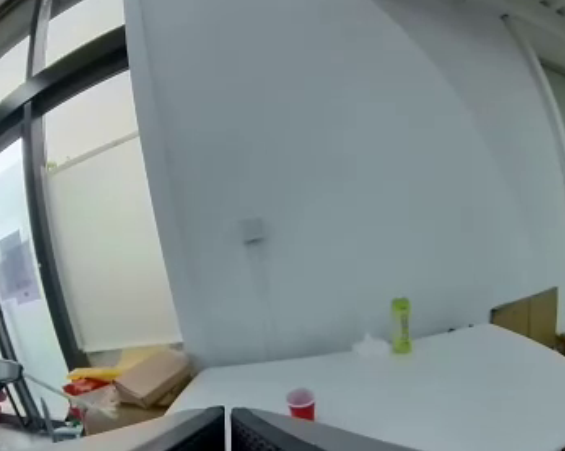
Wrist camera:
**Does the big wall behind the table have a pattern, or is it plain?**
It's plain

**How much is the distance from the surface at column 4, row 248 to the spot located at column 300, row 406 in metres? A rough figure will do.**
Approximately 2.05 m

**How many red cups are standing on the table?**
One

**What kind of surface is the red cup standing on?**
It is standing on a smooth white tabletop.

**Tell me the distance from the viewpoint to the surface at column 52, row 331. Give it in metres. A rough figure will do.**
Approximately 1.03 m

**What distance separates the spot located at column 300, row 406 from the camera in metres? A rough figure will do.**
Approximately 0.44 m

